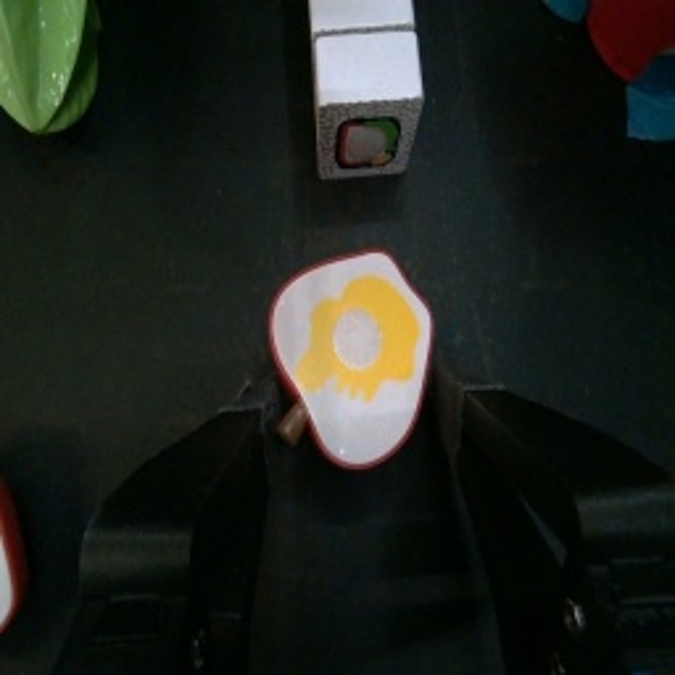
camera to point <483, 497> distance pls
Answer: Close to 115 millimeters.
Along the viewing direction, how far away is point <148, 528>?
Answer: 71 millimeters or so.
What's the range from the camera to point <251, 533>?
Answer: Close to 112 millimeters.
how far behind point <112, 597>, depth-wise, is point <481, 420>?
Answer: 38 millimeters behind.
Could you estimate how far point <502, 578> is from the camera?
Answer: I'd say 103 millimeters.
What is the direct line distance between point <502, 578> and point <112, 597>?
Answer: Looks like 88 millimeters.
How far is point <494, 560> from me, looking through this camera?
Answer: Roughly 107 millimeters.
